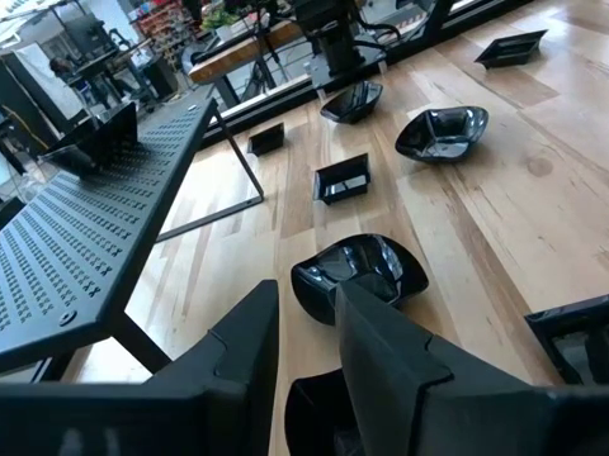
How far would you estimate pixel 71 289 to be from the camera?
0.694 ft

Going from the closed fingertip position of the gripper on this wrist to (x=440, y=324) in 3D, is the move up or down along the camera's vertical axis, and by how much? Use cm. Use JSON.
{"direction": "down", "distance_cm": 4.3}

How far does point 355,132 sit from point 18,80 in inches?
157.60

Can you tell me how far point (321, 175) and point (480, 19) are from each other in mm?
451

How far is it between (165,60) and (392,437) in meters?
4.511

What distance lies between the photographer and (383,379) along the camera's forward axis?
0.244 ft

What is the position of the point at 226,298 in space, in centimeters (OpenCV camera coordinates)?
(-7.5, 6.8, 39.1)

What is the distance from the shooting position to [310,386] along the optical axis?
23.4 centimetres

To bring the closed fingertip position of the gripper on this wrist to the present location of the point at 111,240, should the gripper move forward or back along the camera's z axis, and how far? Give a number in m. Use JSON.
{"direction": "forward", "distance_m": 0.133}

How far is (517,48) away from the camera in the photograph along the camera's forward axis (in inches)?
20.61

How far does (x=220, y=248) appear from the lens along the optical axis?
0.466 metres

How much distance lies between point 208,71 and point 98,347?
1708mm

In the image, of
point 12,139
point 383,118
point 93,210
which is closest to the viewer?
point 93,210

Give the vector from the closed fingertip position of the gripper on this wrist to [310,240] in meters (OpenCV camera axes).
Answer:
(0.002, -0.008, 0.298)

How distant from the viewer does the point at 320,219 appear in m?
0.430

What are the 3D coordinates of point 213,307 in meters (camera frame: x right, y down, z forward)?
(-0.087, 0.076, 0.388)

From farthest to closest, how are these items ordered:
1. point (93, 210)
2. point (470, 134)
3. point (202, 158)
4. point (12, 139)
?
point (12, 139)
point (202, 158)
point (470, 134)
point (93, 210)

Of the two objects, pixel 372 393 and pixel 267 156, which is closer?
pixel 372 393

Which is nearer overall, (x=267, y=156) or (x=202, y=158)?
(x=267, y=156)

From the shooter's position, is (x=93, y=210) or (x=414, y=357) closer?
(x=414, y=357)

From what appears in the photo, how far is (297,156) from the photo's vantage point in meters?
0.579

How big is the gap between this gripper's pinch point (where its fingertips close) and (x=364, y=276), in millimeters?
190

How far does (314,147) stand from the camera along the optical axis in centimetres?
57.9

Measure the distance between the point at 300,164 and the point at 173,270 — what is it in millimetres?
217

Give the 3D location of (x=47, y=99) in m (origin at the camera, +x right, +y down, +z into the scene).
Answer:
(-2.329, -1.168, 3.553)

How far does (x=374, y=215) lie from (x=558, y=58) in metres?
0.305

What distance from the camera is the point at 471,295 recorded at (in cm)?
28.2
